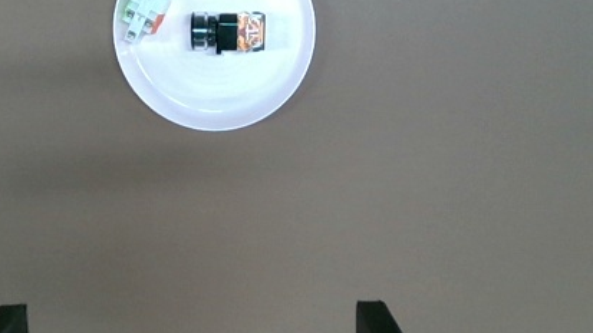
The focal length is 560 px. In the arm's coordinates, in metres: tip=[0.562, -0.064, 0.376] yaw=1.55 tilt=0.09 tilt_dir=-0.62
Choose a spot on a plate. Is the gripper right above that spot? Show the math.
Plate: at (204, 91)
Where the gripper would land: (233, 98)
Gap right in the image ≈ -0.028 m
Gap up in the image ≈ 0.007 m
Image right, in the arm's axes = (cos(yaw), sin(yaw)) = (cos(1.55), sin(1.55)) = (0.021, 1.000)
Image up, in the arm's axes = (-sin(yaw), cos(yaw)) = (-1.000, 0.021)
Move = gap right * image right + gap up * image up = -0.028 * (0.021, 1.000) + 0.007 * (-1.000, 0.021) = (-0.008, -0.028) m
New position = tip + move = (0.562, -0.064) + (-0.008, -0.028) = (0.554, -0.092) m
Length of the move = sqrt((-0.008)^2 + (-0.028)^2) = 0.029 m
Lined up (within 0.02 m)? 0.029 >= 0.02, so no
